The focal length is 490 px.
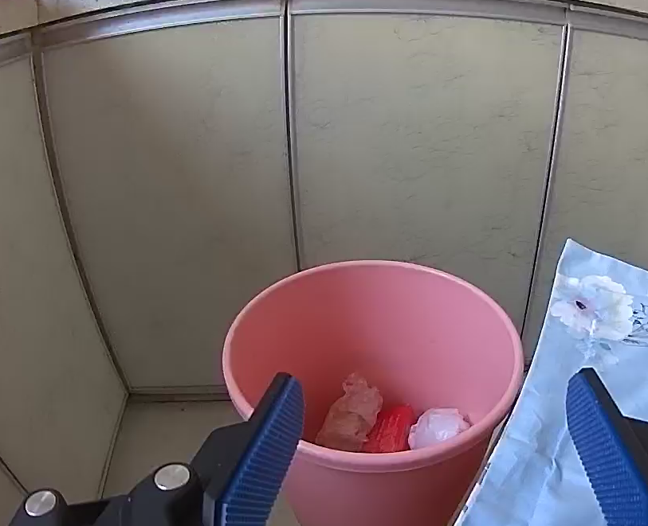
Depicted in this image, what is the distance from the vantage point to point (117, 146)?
0.662 meters

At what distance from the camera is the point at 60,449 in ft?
2.051

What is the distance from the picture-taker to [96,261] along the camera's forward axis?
75.6cm

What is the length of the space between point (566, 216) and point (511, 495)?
2.019 ft

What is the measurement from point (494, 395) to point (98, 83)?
2.073ft

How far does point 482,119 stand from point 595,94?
0.189 m

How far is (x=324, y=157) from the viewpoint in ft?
2.241

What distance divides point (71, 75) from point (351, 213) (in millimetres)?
471

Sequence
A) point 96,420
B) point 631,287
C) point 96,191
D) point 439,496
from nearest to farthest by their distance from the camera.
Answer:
point 439,496
point 631,287
point 96,191
point 96,420

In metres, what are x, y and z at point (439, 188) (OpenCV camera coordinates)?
(0.170, -0.111, 0.711)

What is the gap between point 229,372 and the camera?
13.24 inches

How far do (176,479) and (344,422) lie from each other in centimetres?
39.0

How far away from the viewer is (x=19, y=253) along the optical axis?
581 mm

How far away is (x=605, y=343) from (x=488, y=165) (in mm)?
412

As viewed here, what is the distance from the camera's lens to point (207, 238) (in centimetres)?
74.2

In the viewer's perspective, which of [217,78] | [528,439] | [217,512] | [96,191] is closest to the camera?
[217,512]

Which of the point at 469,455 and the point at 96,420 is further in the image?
the point at 96,420

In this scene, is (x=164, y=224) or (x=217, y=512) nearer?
(x=217, y=512)

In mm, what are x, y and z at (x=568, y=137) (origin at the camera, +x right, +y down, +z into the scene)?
(367, -196, 667)

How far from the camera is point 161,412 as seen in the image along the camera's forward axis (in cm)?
90.1

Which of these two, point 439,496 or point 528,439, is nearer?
point 528,439

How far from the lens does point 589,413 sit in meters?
0.093

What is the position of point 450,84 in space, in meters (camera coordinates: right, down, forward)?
(0.167, -0.247, 0.630)
